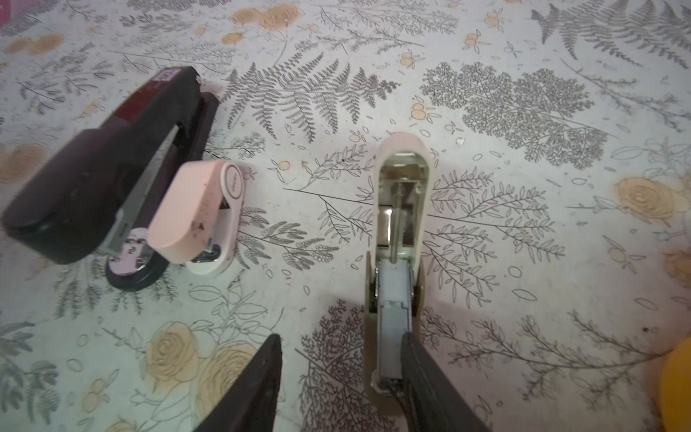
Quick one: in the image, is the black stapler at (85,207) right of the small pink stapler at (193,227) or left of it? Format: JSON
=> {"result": "left"}
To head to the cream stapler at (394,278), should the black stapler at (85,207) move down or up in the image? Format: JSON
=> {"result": "down"}
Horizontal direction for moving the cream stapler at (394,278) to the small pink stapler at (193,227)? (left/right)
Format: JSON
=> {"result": "left"}
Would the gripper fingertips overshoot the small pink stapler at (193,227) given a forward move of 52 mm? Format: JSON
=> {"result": true}
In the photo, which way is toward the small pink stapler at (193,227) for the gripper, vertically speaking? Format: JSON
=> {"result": "up"}
